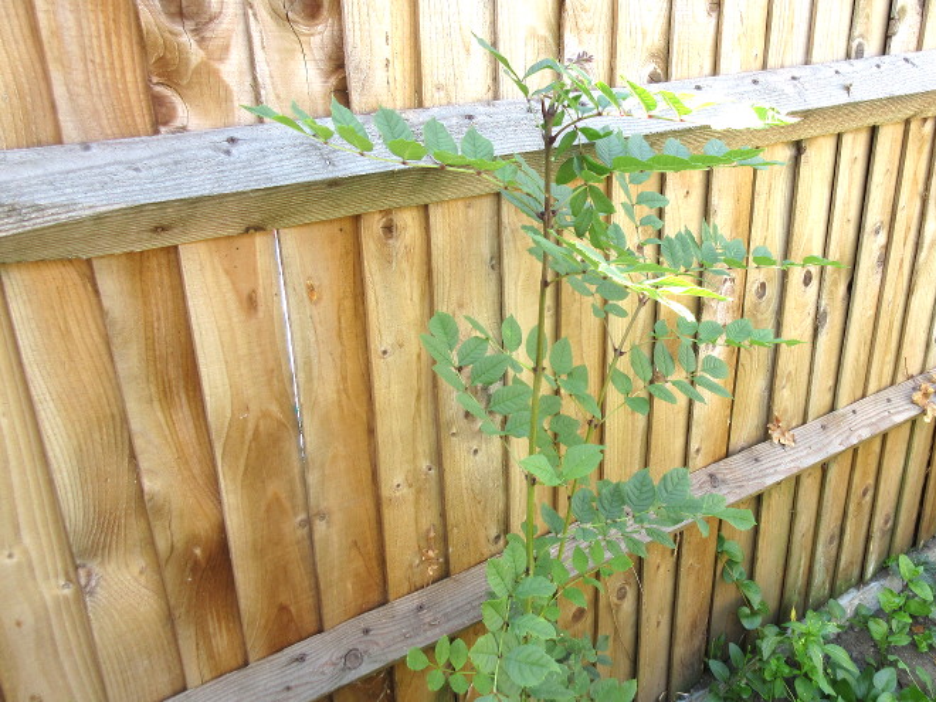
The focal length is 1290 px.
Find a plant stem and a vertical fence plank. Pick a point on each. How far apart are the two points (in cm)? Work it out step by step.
Plant stem: at (541, 336), depth ≈ 188.4 cm
Vertical fence plank: at (254, 433), depth ≈ 193.6 cm
Difference across the image ≈ 45.5 cm
Depth difference = 193.6 - 188.4 = 5.2 cm
Straight-line distance = √(difference across the image² + depth difference²) = √(45.5² + 5.2²) = 45.8 cm
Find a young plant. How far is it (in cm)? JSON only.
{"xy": [905, 611], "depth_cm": 319.6}
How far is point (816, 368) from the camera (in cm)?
284.1
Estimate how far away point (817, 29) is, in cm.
244.8
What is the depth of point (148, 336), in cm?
179.3
